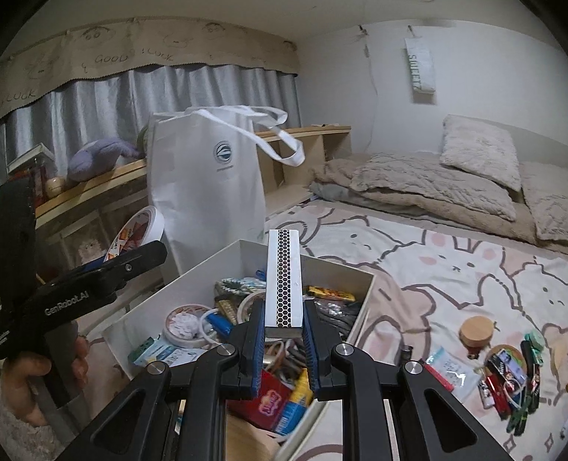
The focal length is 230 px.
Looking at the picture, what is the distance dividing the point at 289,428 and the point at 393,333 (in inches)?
9.71

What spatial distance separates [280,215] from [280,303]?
2.291ft

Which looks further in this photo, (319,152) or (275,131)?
(319,152)

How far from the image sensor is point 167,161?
0.317 metres

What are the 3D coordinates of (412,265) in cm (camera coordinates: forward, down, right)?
(49.7, 8.0, 31.7)

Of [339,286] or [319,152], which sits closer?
[339,286]

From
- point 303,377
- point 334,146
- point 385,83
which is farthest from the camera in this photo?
point 334,146

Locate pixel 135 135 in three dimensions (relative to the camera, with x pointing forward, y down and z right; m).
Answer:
(0.640, -0.352, -0.526)

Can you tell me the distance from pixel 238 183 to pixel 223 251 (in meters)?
0.143

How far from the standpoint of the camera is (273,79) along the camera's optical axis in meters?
1.083

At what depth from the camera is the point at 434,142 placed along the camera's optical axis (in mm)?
935

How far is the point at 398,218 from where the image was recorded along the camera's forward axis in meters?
0.723

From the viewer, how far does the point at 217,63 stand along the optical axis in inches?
32.05

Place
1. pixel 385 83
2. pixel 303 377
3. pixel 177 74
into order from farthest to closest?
pixel 385 83 → pixel 177 74 → pixel 303 377

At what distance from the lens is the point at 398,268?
0.496 meters

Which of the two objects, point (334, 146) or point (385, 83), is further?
point (334, 146)

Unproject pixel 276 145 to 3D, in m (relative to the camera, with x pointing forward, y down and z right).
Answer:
(1.128, -0.438, -0.039)

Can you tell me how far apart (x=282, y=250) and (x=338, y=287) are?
25.3cm

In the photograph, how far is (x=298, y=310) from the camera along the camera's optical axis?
10.6 centimetres

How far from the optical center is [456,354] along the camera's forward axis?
9.87 inches

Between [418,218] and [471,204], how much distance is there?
21.9 cm

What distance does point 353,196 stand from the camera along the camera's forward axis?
2.821 ft

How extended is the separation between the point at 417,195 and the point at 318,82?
95.3 cm
